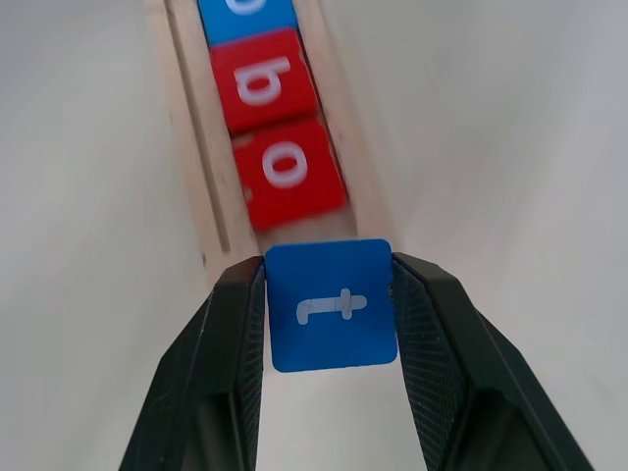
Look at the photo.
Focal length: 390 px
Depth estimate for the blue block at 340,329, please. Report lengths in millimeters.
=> 99 mm
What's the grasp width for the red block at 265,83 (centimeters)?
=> 3.0 cm
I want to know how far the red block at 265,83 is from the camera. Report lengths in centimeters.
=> 12.4 cm
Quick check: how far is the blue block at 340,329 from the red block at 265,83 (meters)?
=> 0.080 m
